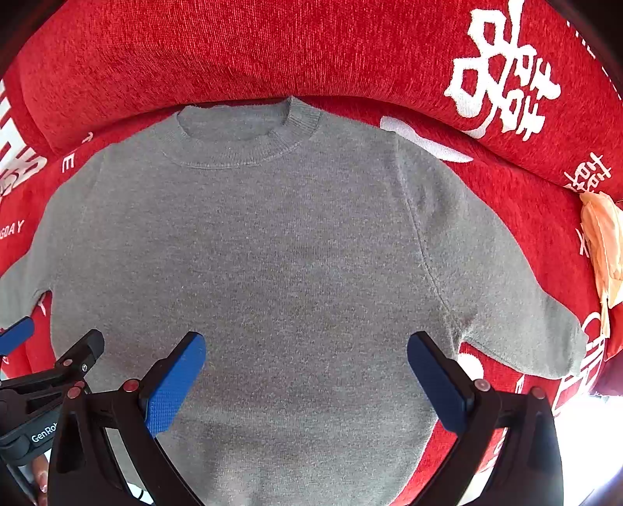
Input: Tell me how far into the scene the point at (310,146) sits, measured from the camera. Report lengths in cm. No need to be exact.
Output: ~20 centimeters
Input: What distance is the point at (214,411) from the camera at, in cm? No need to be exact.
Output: ~15 centimeters
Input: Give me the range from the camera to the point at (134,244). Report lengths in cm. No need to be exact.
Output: ~18 centimeters
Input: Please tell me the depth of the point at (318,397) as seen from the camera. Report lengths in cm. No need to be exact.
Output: ~16 centimeters
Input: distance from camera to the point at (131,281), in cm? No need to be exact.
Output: ~17 centimeters
